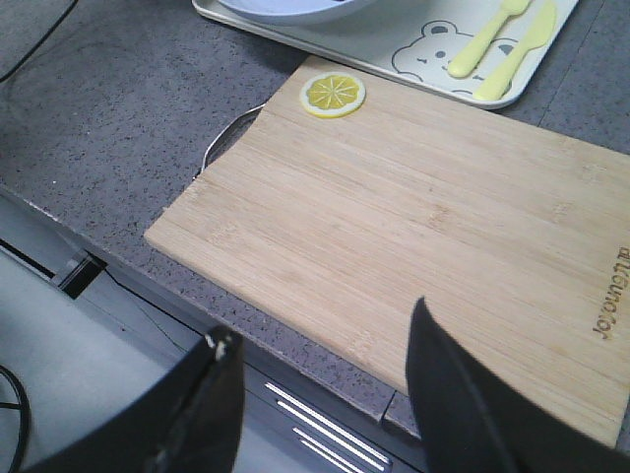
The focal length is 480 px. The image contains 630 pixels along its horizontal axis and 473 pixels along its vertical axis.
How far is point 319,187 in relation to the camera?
0.38 metres

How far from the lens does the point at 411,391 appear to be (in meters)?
0.10

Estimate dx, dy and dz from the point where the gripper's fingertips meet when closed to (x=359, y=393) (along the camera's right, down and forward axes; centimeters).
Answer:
(2.7, 7.2, 18.5)

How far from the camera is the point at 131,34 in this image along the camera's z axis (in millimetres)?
539

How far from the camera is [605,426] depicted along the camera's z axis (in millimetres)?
266

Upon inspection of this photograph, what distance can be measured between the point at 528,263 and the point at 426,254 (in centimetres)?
6.5

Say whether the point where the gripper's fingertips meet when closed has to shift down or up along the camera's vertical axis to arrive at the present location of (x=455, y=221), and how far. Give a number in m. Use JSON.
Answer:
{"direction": "up", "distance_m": 0.035}

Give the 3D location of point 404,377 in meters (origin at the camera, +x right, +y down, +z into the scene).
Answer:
(0.020, 0.033, 0.107)

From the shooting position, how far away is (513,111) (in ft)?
1.39

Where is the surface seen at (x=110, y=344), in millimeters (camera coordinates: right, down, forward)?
(-506, 300, 1227)

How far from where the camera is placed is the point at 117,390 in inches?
45.71

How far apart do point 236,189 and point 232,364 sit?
296 millimetres

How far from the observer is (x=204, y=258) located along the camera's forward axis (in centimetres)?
35.1

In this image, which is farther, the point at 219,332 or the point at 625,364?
the point at 625,364

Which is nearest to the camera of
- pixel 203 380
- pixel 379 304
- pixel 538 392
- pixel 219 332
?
pixel 203 380

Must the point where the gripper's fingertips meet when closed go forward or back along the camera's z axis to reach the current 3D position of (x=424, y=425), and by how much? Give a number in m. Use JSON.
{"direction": "back", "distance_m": 0.022}

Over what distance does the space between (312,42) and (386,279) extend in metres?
0.28

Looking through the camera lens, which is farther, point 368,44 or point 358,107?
point 368,44

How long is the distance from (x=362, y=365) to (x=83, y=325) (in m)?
1.16

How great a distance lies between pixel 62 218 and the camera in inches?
15.91

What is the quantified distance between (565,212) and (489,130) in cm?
9.0

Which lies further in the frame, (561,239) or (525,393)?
(561,239)

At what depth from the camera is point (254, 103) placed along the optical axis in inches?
18.04

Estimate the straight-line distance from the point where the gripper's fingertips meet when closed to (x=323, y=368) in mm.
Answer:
205

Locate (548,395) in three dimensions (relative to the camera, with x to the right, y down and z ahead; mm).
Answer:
(134, 97, 277)

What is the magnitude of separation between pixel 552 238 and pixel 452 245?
0.07 m

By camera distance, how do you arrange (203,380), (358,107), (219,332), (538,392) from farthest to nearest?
1. (358,107)
2. (538,392)
3. (219,332)
4. (203,380)
